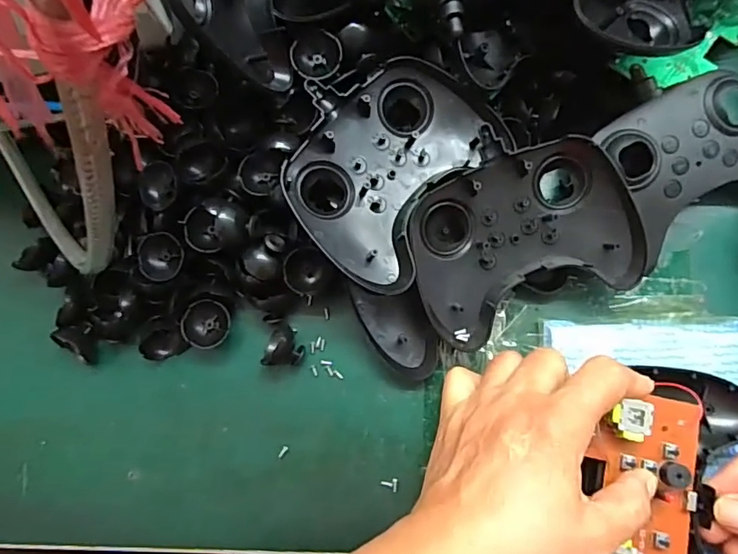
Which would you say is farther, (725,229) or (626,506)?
(725,229)

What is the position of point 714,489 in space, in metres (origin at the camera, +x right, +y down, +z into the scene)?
(0.165, 0.102, 0.247)

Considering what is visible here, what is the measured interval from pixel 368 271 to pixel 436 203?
54 mm

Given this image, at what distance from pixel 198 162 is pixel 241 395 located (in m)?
0.137

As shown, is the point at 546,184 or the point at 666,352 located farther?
the point at 546,184

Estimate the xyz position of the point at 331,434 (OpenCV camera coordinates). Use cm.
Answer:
(-2.1, 9.1, 29.6)

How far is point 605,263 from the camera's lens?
0.290 meters

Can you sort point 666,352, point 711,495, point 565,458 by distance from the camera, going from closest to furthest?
point 565,458 → point 711,495 → point 666,352

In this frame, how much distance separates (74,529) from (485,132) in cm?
31.4

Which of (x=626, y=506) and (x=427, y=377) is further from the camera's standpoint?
(x=427, y=377)

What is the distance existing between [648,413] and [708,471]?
0.044 m

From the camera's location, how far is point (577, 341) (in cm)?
28.5

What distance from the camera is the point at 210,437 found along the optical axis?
30.2 centimetres

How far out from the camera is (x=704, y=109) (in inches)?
11.26

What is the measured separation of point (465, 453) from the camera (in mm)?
235

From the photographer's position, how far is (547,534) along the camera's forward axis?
0.673 ft

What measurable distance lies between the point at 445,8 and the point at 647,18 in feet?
0.370

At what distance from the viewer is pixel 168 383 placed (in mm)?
310

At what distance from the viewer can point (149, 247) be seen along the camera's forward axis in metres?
0.292

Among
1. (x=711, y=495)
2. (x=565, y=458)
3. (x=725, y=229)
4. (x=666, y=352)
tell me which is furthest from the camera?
(x=725, y=229)

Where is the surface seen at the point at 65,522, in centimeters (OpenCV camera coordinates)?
(-17.1, 13.8, 29.0)

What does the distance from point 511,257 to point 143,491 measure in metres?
0.249

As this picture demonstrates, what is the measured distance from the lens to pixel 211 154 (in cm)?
28.9
